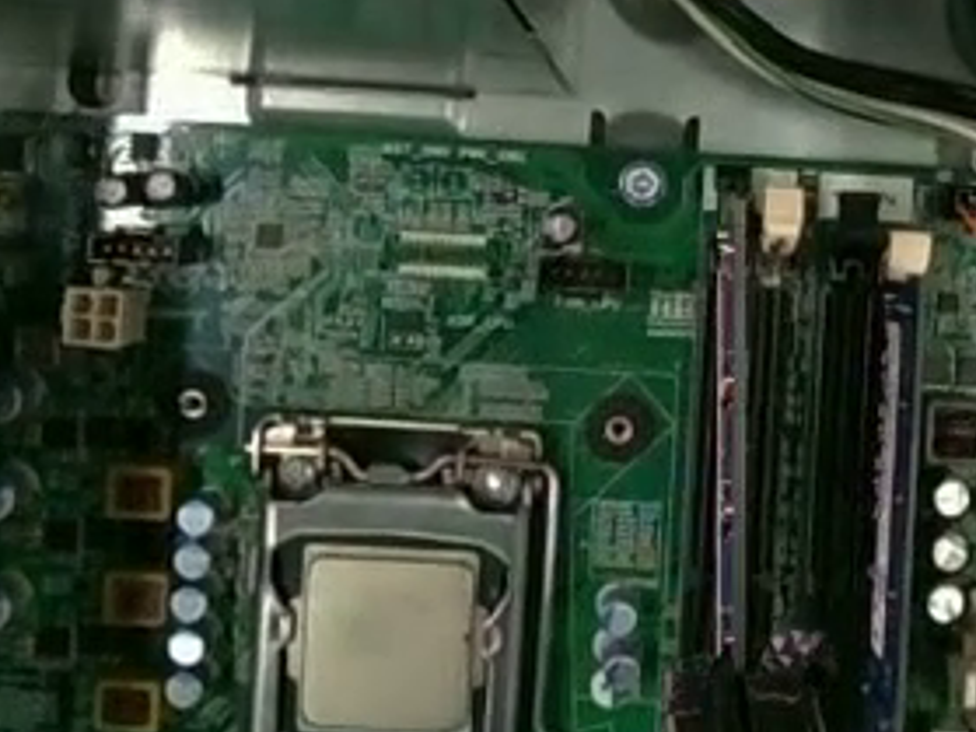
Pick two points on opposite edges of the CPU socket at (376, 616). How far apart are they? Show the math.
Actual size ≈ 4.7 cm
Opposite edges: (257, 611), (533, 623)
Size in pixels = √((533 - 257)² + (623 - 611)²) = 276 px
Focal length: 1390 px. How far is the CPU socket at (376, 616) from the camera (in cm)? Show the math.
Distance from the camera = focal length × actual size / size in pixels = 1390 × 4.7 / 276 = 23.7 cm
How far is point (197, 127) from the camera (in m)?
0.247
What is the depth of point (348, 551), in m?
0.239
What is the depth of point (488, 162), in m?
0.247
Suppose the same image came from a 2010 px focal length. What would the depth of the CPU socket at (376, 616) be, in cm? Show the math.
Distance from the camera = focal length × actual size / size in pixels = 2010 × 4.7 / 276 = 34.2 cm
